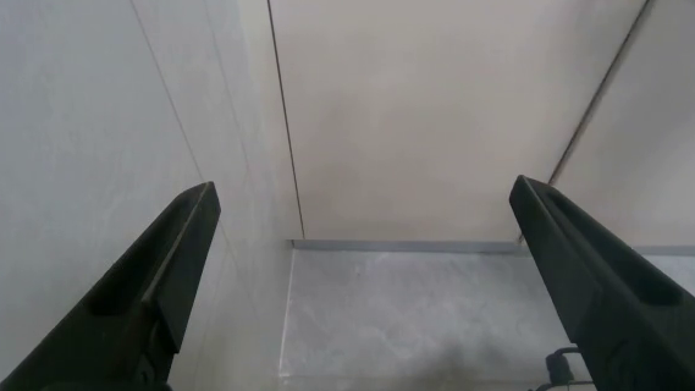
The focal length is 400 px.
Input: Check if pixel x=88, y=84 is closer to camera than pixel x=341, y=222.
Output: Yes
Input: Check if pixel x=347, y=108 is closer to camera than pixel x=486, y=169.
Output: Yes
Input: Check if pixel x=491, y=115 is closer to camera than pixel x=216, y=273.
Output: No
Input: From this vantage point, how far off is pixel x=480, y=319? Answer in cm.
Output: 74.3 centimeters
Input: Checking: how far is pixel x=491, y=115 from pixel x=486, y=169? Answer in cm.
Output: 10.1 centimeters
